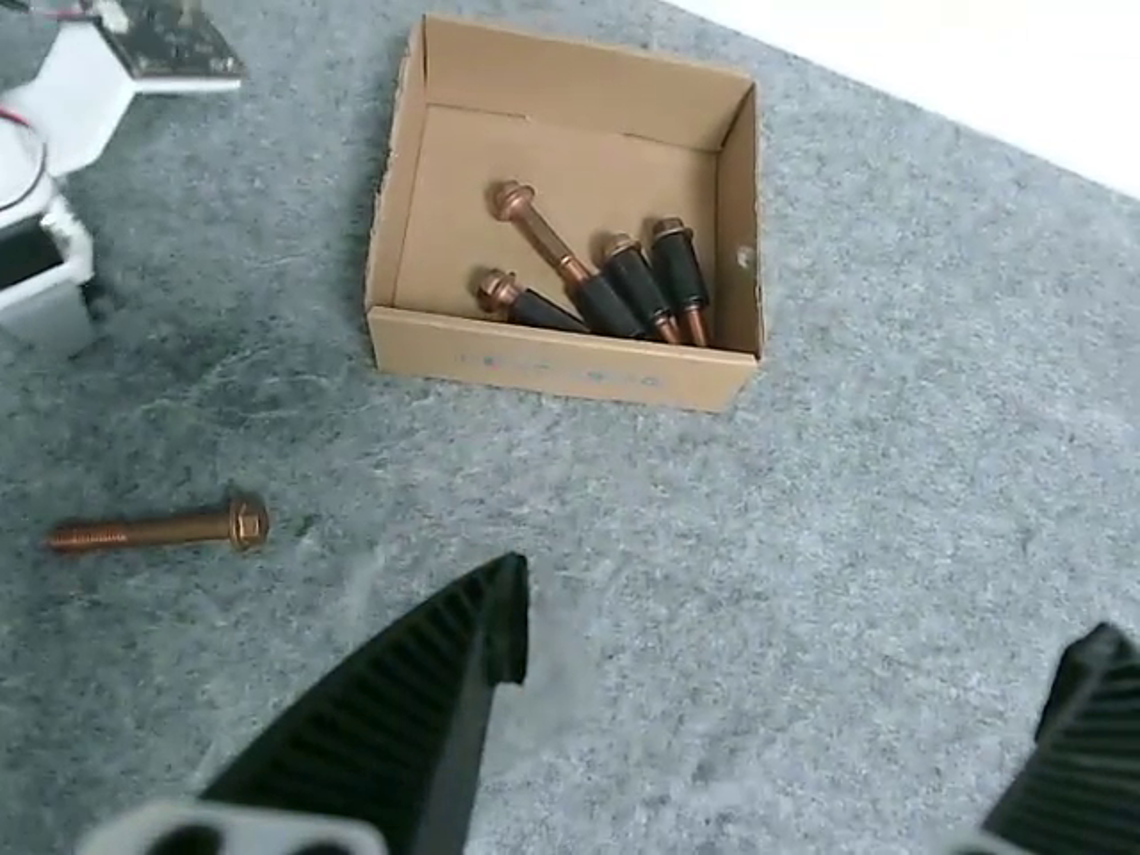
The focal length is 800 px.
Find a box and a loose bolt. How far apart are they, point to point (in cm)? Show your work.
Box: at (553, 366), depth ≈ 32.1 cm
Loose bolt: at (159, 528), depth ≈ 29.5 cm
Gap in the image plane ≈ 15.5 cm
Depth gap = 32.1 - 29.5 = 2.6 cm
Distance = √(gap in the image plane² + depth gap²) = √(15.5² + 2.6²) = 15.7 cm
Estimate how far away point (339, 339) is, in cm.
34.0
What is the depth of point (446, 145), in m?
0.384
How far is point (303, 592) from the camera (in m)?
0.300
